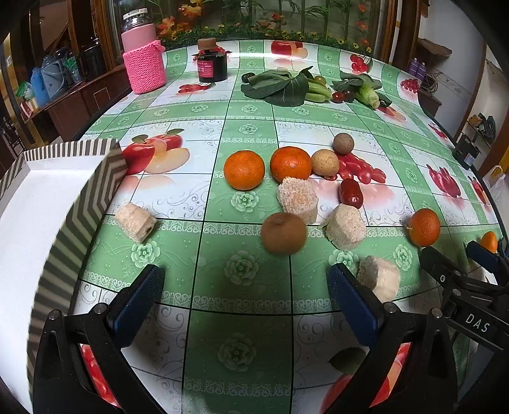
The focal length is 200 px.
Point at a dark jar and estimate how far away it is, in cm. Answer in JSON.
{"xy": [212, 62], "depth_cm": 27.5}
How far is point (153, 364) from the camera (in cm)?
7.4
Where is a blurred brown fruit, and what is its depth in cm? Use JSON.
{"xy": [283, 233], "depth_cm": 10.3}
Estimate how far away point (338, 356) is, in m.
0.08
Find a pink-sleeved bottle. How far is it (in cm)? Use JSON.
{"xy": [143, 60], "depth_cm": 24.6}
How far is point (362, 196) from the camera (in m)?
0.13
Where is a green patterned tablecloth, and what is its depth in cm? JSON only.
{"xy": [242, 223], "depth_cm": 13.3}
